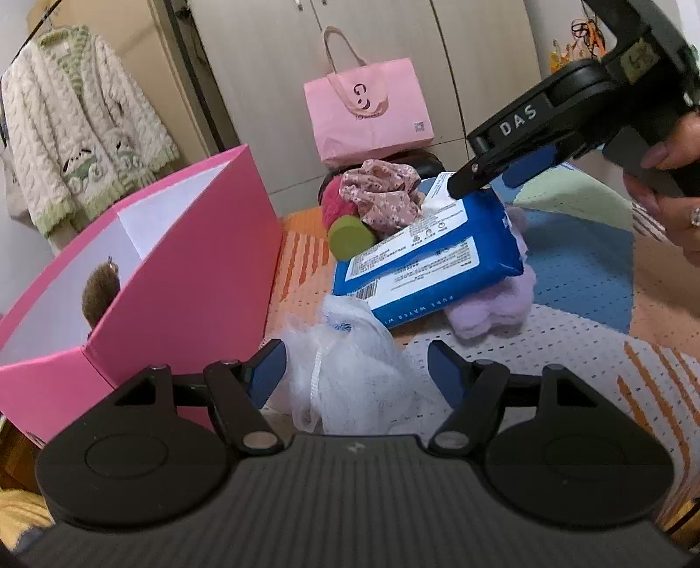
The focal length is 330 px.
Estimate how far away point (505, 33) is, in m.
0.77
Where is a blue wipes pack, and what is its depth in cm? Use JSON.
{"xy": [458, 251], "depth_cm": 16.4}
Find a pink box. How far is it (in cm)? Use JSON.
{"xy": [193, 243], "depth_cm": 16.0}
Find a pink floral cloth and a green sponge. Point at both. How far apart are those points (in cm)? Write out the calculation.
Pink floral cloth: pixel (387, 198), depth ~ 23.9 cm
Green sponge: pixel (351, 237), depth ~ 25.2 cm
Gap in the image plane ~ 3.9 cm
Depth gap = 25.2 - 23.9 = 1.3 cm
Total distance = sqrt(gap in the image plane**2 + depth gap**2) = sqrt(3.9**2 + 1.3**2) = 4.1 cm
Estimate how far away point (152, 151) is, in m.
0.85
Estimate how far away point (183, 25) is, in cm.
86.4
